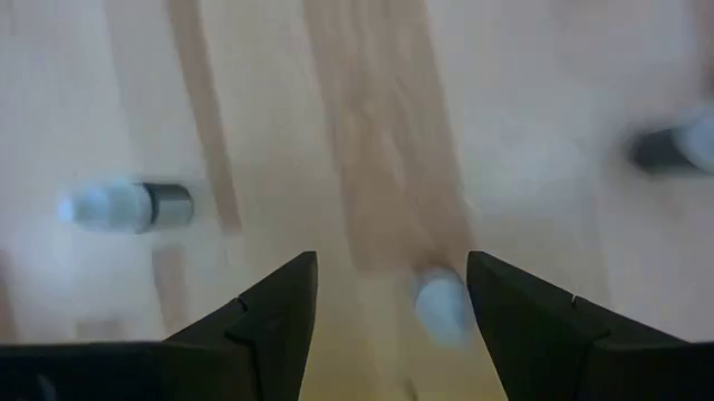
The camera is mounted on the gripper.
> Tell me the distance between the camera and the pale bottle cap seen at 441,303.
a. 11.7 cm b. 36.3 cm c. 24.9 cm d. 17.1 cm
a.
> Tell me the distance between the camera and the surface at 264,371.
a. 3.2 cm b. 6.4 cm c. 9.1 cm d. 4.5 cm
b.
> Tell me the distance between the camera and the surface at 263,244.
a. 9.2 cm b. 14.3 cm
b.
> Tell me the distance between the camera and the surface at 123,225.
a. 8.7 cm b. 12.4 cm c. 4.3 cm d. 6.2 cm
b.
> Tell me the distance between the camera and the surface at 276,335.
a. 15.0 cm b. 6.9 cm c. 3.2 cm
b.
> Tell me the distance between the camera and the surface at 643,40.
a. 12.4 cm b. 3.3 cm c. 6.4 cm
a.
